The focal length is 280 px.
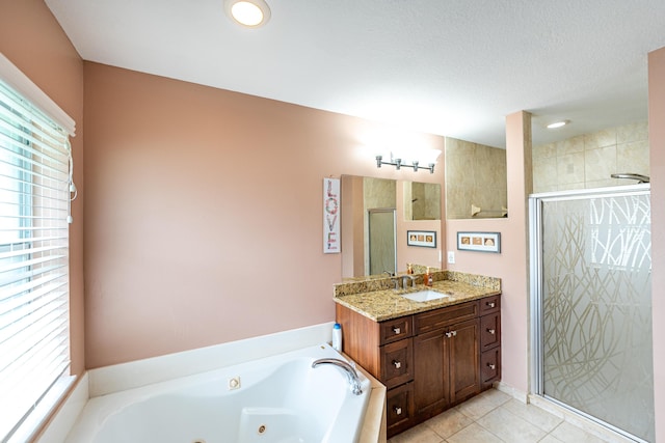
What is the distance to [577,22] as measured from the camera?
1.29 metres

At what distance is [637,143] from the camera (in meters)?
2.62

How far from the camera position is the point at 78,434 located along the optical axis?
1262 mm

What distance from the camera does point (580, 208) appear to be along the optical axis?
207 cm

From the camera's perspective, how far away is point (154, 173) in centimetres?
169

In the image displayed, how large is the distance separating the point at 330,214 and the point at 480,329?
5.22 feet

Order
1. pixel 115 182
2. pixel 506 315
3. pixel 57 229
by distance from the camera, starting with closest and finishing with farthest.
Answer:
1. pixel 57 229
2. pixel 115 182
3. pixel 506 315

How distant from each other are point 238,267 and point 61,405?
1018 mm

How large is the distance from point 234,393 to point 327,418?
59 centimetres

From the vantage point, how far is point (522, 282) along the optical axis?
2314mm

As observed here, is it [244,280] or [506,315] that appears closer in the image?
[244,280]

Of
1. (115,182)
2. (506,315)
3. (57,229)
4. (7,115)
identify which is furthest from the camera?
(506,315)

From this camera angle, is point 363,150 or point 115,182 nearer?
point 115,182

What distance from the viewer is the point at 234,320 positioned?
6.24 feet

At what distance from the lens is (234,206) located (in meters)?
1.91

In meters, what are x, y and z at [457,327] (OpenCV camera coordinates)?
(0.99, 0.84, 2.17)

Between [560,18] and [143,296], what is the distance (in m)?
2.62

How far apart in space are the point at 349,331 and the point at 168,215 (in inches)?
59.0

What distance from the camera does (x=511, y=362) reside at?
7.84 ft

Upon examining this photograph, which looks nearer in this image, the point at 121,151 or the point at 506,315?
the point at 121,151

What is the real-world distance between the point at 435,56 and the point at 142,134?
5.83 feet

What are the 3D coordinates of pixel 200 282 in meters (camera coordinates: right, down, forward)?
(-0.87, 0.40, 1.81)

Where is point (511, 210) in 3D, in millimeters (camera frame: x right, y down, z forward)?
(1562, -100, 2396)
